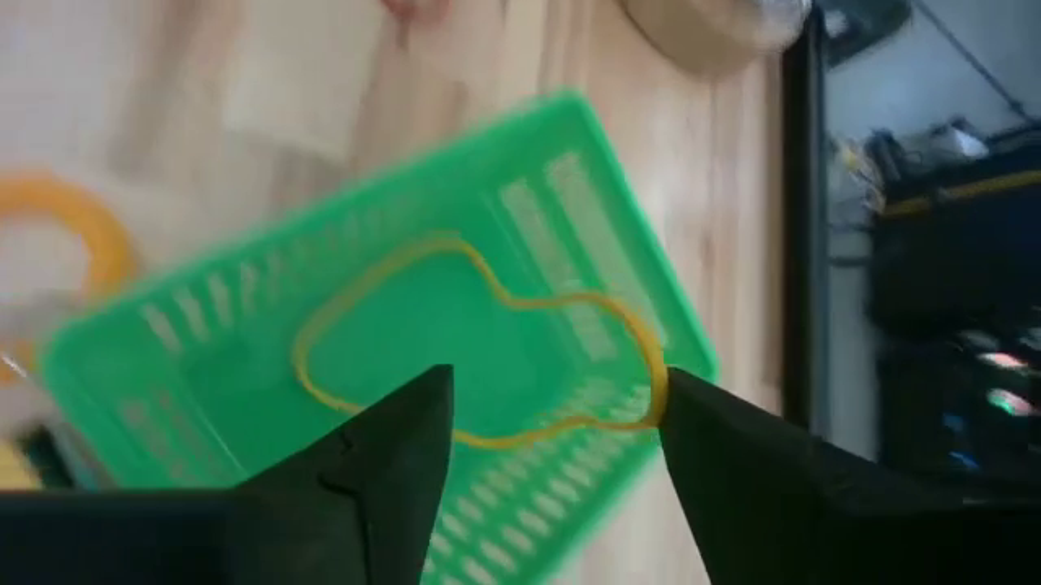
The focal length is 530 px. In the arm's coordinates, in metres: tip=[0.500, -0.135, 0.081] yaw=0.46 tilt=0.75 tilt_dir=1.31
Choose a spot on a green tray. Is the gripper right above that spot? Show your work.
Green tray: at (207, 364)
Going straight down, the gripper lands at: (413, 387)
Gap right in the picture ≈ -0.063 m
Gap up in the picture ≈ 0.006 m
Picture right, in the arm's axes = (cos(yaw), sin(yaw)) = (cos(0.46), sin(0.46)) = (0.896, 0.444)
Picture up, in the arm's axes = (-sin(yaw), cos(yaw)) = (-0.444, 0.896)
Move = gap right × picture right + gap up × picture up = -0.063 × (0.896, 0.444) + 0.006 × (-0.444, 0.896) = (-0.059, -0.023) m
Target = tip + move = (0.500, -0.135) + (-0.059, -0.023) = (0.441, -0.158) m
Length of the move = √((-0.059)² + (-0.023)²) = 0.063 m
Lined up (within 0.02 m)? 0.063 ≥ 0.02, so no
